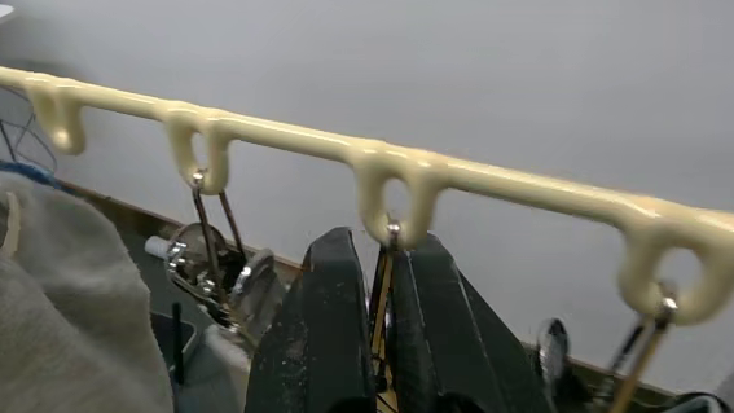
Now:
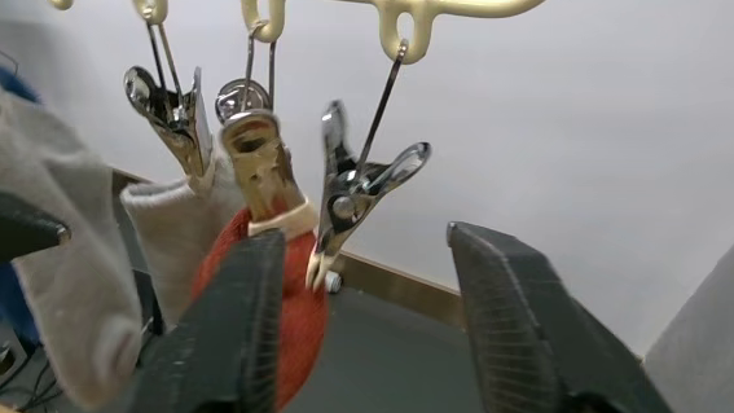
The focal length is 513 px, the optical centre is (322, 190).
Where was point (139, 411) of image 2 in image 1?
on the gripper
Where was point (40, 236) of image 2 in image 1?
moved
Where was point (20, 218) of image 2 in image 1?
moved
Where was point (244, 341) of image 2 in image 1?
on the gripper
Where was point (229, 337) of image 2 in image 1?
on the gripper
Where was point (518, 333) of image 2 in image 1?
on the gripper
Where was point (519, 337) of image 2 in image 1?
on the gripper
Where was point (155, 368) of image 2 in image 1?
on the gripper
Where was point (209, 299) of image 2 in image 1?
on the gripper
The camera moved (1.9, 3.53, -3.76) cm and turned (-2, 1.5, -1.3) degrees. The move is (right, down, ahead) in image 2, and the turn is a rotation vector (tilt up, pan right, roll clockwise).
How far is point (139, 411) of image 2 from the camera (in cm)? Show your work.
Same point in image 1: it moves with the camera, so can't triangulate
Depth ≈ 6.1 cm
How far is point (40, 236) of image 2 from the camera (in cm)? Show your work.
Same point in image 1: it moved, so can't triangulate
Depth ≈ 14.0 cm
